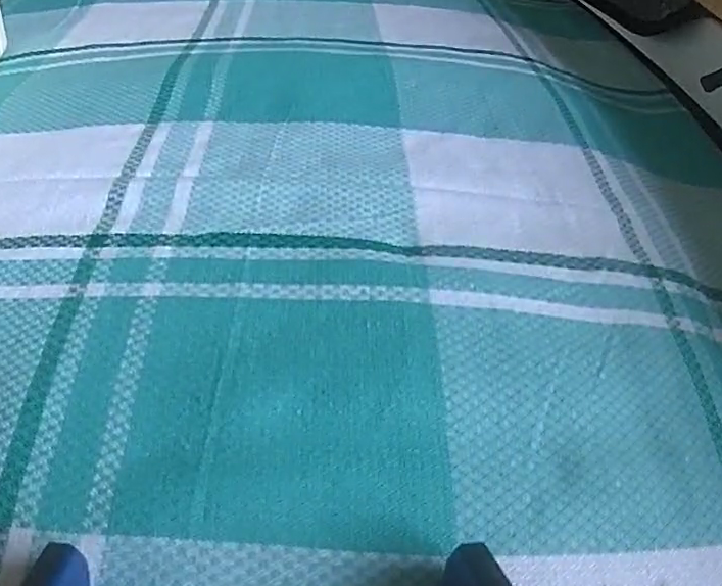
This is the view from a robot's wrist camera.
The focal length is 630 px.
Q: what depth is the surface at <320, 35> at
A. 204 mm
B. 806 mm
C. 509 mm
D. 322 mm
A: D
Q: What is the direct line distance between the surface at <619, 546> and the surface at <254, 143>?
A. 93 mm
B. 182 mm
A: B
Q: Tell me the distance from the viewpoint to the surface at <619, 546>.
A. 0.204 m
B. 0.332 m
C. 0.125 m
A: C
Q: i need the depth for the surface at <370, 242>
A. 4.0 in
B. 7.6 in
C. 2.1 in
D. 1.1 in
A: B
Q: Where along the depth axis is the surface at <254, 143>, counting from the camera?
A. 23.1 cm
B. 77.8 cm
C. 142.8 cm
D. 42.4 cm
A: A
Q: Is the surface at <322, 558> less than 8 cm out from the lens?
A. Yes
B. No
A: B
